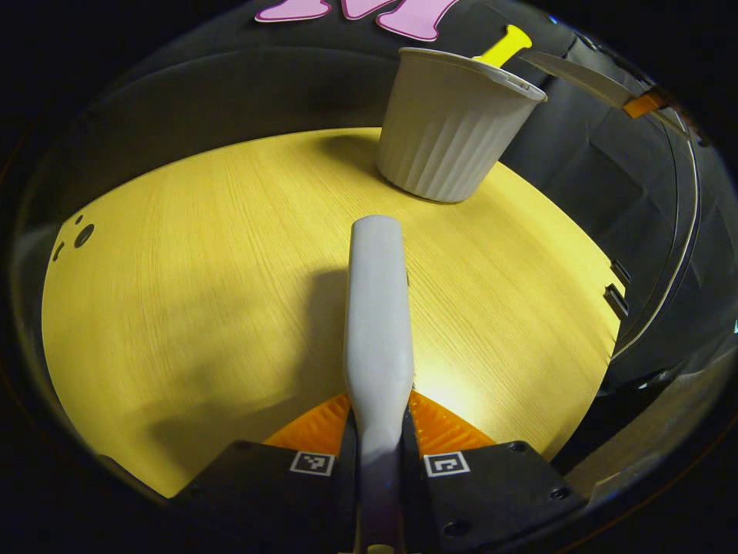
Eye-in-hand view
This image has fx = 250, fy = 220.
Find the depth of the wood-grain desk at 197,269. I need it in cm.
18 centimeters.
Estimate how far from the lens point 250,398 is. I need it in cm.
14 centimeters.
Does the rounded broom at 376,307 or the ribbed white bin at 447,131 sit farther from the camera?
The ribbed white bin.
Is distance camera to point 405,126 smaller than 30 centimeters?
Yep.
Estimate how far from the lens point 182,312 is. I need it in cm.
16 centimeters.
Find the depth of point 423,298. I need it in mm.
207 millimeters.
